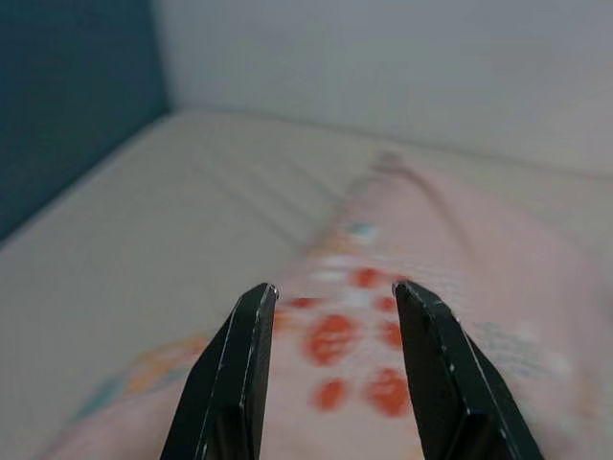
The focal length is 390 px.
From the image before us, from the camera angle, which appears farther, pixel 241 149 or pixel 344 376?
pixel 241 149

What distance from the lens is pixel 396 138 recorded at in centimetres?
84.9

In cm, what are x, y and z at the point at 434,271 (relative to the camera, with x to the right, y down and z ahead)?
(13.5, 4.6, 42.3)

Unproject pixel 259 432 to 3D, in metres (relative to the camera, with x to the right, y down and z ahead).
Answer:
(-0.011, 0.043, 0.082)

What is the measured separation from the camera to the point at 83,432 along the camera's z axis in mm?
293

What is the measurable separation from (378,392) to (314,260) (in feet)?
0.515

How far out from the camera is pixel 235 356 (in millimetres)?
78

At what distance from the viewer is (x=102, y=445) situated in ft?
0.908

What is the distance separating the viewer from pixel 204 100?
0.897 m

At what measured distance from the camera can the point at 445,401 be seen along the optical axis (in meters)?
0.075

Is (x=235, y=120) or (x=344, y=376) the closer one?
(x=344, y=376)

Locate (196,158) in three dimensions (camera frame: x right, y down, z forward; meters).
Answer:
(-0.230, -0.143, 0.794)

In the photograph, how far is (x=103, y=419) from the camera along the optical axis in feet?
0.977

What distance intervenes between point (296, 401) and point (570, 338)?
0.974 ft

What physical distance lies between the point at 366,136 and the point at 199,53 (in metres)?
0.405

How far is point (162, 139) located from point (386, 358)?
70.5cm

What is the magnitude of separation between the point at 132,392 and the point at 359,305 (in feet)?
0.657

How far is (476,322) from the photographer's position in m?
0.383

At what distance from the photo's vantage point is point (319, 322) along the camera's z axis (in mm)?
326

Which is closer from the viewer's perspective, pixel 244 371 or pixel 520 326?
pixel 244 371

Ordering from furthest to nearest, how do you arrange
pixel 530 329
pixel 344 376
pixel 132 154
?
pixel 132 154 > pixel 530 329 > pixel 344 376

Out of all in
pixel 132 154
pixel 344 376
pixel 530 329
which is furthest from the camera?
pixel 132 154

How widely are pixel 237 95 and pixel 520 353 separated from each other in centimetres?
74.7
